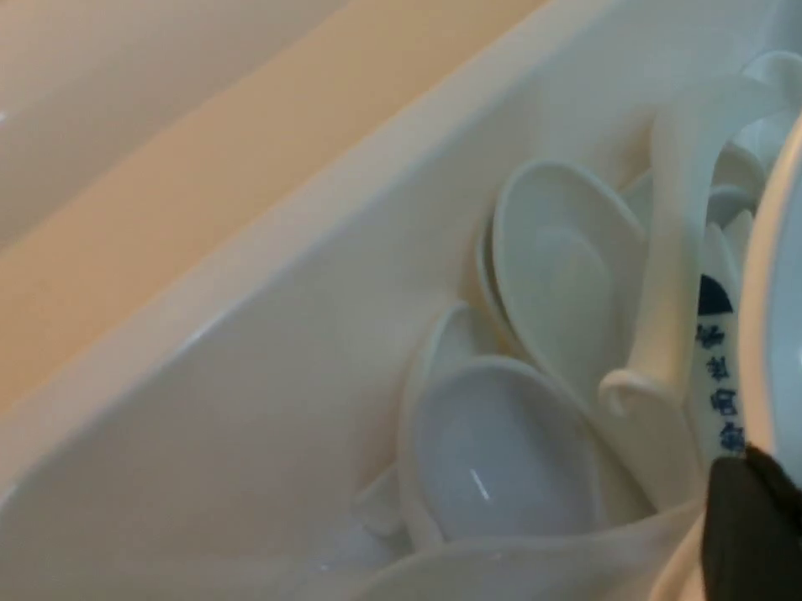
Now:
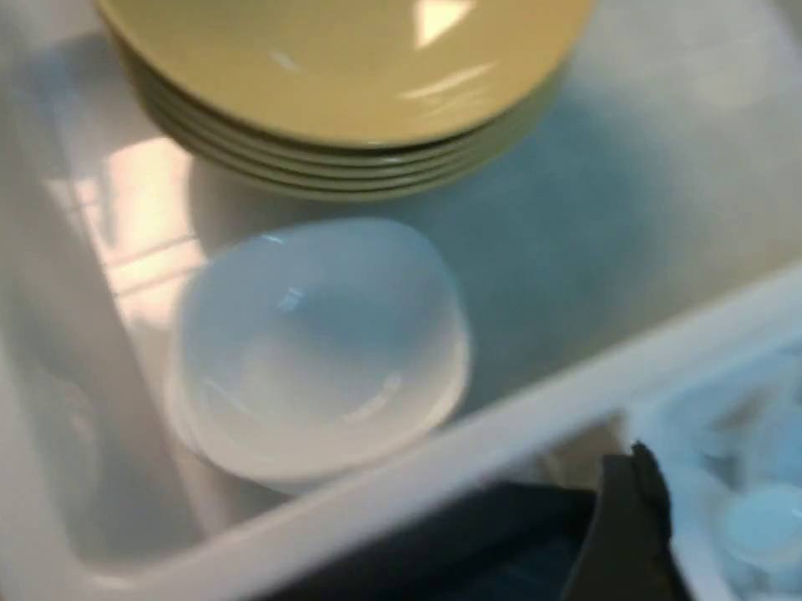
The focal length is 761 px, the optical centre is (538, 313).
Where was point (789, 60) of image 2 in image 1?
out of view
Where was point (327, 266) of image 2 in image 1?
out of view
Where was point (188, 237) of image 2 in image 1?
out of view
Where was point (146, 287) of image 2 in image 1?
out of view
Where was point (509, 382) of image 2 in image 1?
out of view
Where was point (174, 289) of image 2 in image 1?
out of view
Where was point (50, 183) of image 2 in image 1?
out of view
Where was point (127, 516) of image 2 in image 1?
out of view
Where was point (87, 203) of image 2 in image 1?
out of view
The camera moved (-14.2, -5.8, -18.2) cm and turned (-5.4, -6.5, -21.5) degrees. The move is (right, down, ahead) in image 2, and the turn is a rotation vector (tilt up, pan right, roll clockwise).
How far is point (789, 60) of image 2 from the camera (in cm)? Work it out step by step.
Same point in image 1: out of view, so can't triangulate
Depth ≈ 53.5 cm
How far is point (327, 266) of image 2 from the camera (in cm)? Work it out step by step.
Same point in image 1: out of view, so can't triangulate
Depth ≈ 37.1 cm
